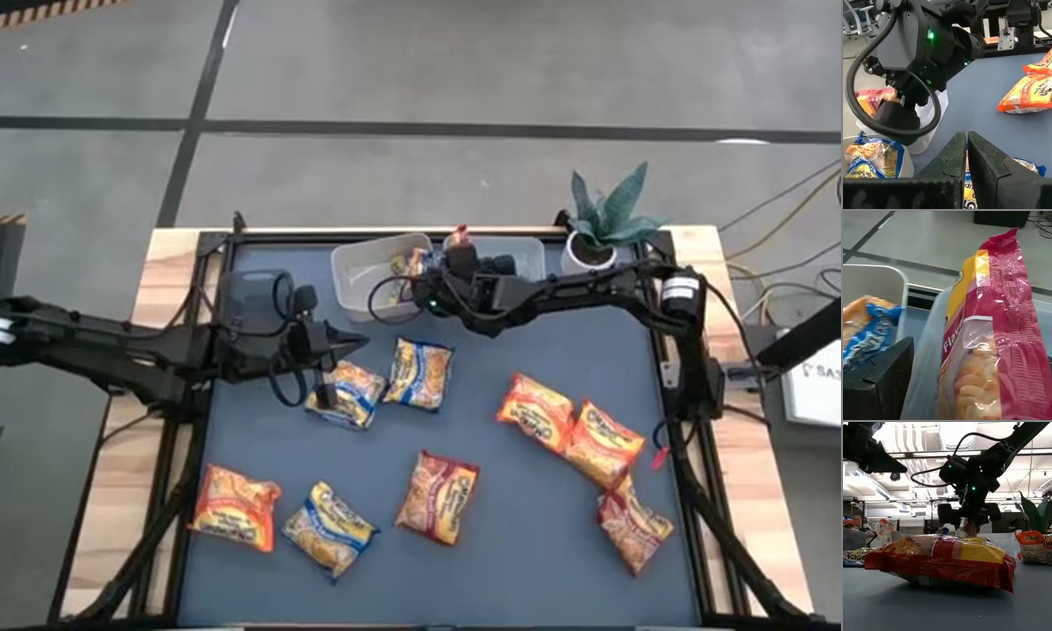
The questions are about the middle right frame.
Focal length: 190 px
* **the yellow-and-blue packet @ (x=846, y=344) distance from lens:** 11.1 cm
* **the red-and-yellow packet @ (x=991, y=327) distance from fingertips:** 3.8 cm
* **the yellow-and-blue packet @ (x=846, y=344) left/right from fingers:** 6.8 cm to the left
